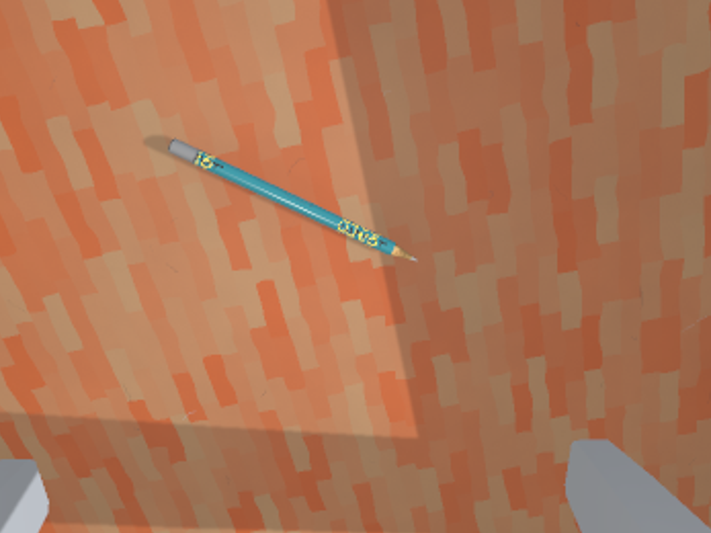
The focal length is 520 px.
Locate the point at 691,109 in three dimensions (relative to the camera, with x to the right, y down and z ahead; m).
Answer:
(0.161, -0.075, 0.253)

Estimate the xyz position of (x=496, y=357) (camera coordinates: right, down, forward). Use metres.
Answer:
(0.082, 0.053, 0.305)

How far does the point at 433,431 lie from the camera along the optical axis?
0.33m

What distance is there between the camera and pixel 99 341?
0.30 metres

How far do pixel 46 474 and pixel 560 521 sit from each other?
339 mm

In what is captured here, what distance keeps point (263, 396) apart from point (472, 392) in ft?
0.41

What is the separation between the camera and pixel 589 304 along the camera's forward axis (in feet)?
0.96

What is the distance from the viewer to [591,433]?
0.33 m

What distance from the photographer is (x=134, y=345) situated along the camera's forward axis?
0.975 feet

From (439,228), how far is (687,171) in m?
0.12

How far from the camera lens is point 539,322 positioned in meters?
0.30

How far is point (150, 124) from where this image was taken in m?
0.25

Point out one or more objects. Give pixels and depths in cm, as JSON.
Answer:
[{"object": "pen", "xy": [285, 197], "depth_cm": 25.8}]

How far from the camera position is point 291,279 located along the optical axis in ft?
0.93
